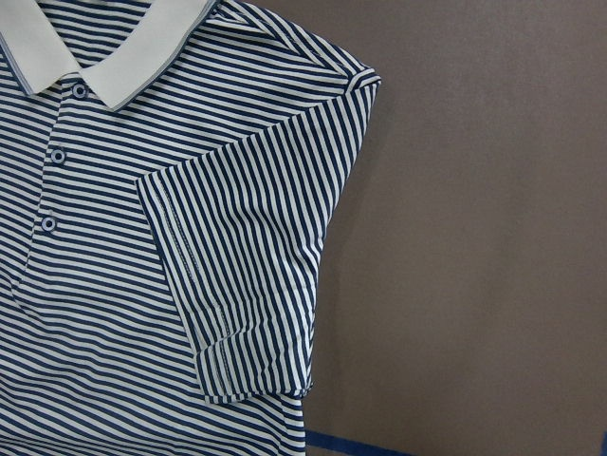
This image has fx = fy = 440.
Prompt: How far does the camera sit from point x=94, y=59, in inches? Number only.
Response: 12.7

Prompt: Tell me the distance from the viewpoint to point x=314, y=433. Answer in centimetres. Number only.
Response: 29.1

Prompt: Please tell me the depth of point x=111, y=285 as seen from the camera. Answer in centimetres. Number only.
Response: 30.8

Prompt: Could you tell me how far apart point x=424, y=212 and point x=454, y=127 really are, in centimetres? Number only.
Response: 5.8

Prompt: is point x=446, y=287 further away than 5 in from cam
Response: yes

